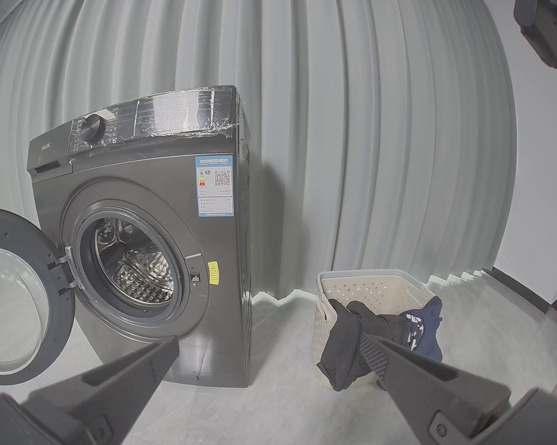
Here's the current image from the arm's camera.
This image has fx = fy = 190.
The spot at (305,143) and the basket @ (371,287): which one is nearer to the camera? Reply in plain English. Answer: The nearer one is the basket @ (371,287).
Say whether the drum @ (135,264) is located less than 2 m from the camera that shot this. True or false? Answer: true
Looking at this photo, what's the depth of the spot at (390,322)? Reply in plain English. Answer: 0.430 m, roughly.
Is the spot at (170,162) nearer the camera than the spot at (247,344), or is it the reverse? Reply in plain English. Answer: The closer one is the spot at (170,162).
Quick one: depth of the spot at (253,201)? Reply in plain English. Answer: Around 0.885 m.
